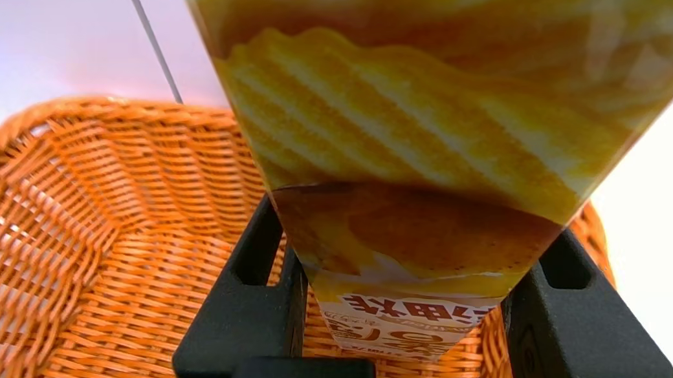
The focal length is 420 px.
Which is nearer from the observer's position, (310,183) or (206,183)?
(310,183)

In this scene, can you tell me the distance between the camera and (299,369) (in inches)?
2.71

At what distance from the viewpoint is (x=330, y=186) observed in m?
0.070

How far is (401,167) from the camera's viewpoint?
6.3cm

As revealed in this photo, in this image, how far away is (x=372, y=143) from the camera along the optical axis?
6.0 cm

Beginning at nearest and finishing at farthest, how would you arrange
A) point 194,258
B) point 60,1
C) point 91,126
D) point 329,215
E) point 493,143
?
point 493,143, point 329,215, point 60,1, point 91,126, point 194,258

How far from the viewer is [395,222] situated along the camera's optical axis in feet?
0.252

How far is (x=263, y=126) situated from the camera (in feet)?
0.198

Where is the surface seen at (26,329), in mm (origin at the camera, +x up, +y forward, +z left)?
(-70, 220, 155)

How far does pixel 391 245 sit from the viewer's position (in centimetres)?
8.5

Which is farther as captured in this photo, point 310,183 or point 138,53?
point 138,53

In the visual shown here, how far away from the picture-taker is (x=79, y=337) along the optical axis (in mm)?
232

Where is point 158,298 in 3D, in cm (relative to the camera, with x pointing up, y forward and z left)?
(-6.2, 24.7, 10.1)

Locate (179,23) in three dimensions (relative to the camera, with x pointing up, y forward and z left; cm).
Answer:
(8.0, 20.5, 7.6)

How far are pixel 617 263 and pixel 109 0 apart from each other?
0.341 meters

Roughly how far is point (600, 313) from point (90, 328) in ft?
0.809

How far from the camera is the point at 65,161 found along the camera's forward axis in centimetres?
23.9

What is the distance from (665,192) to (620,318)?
241 millimetres

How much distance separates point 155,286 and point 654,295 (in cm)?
31.2

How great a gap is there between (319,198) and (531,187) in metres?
0.034

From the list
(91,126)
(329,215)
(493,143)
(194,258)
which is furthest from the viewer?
(194,258)

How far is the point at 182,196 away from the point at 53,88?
10.0 cm

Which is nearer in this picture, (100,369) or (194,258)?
(100,369)
